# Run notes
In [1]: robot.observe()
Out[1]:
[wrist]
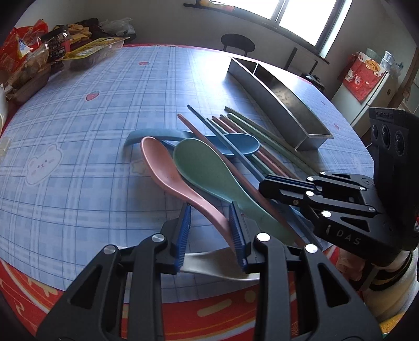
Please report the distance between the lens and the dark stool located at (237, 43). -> 871 millimetres
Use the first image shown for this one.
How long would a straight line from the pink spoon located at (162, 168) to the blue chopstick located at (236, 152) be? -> 74 millimetres
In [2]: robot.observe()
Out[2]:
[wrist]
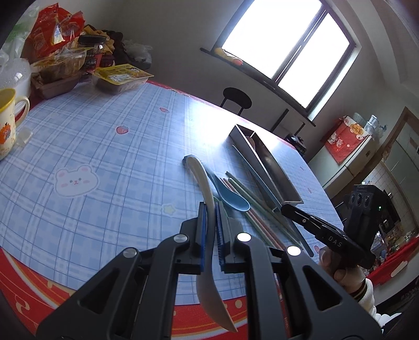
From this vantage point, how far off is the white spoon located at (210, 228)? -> 103 millimetres
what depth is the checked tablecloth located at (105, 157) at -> 209 millimetres
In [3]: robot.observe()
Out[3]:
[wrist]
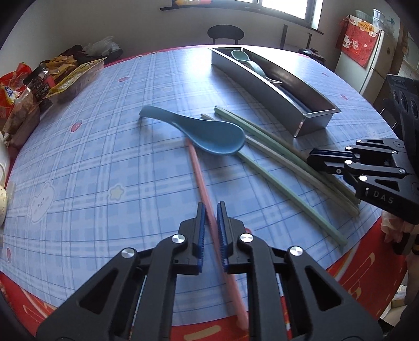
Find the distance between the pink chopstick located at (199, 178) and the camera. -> 146 millimetres
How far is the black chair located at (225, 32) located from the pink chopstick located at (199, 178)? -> 1135 millimetres
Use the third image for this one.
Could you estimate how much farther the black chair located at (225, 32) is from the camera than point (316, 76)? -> 452 millimetres
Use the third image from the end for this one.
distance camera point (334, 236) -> 79 millimetres
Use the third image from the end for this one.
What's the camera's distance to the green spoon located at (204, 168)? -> 146 millimetres
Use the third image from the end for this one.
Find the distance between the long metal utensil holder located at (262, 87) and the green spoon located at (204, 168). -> 209 millimetres
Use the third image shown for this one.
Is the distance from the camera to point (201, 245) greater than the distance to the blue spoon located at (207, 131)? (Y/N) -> N
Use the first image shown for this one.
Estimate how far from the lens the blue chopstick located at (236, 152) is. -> 161 millimetres
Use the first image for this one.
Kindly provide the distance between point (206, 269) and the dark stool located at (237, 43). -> 1235 millimetres
